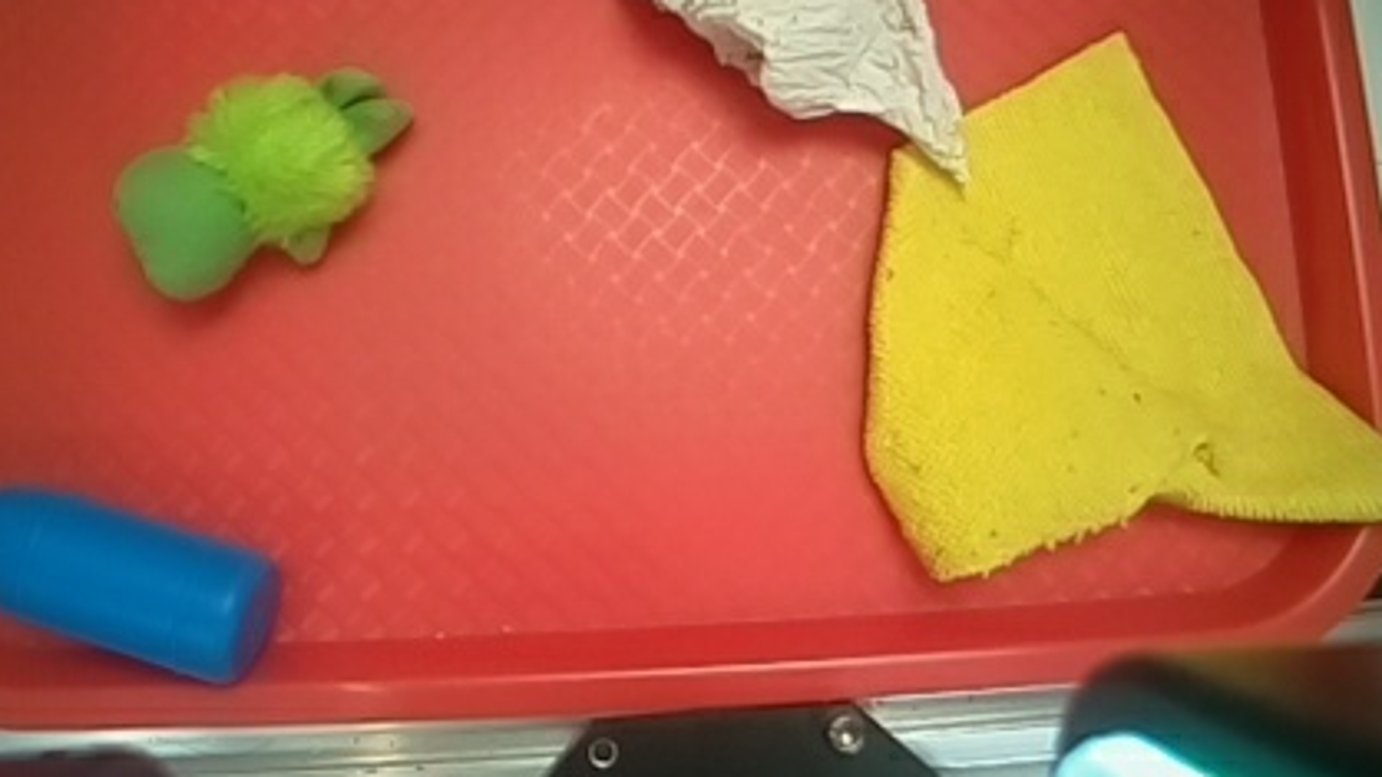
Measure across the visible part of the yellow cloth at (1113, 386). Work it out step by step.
Actual span: about 13.3 cm
Endpoints: (906, 542), (1255, 280)
Apparent span = sqrt((1255 - 906)^2 + (542 - 280)^2) = 436 px
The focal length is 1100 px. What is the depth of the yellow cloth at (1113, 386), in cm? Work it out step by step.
Distance = focal length * actual span / apparent span = 1100 * 13.3 / 436 = 33.6 cm
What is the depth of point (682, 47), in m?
0.331
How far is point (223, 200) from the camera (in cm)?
30.1
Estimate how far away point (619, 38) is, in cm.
33.1
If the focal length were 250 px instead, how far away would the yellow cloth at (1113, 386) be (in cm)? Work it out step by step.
Distance = focal length * actual span / apparent span = 250 * 13.3 / 436 = 7.6 cm
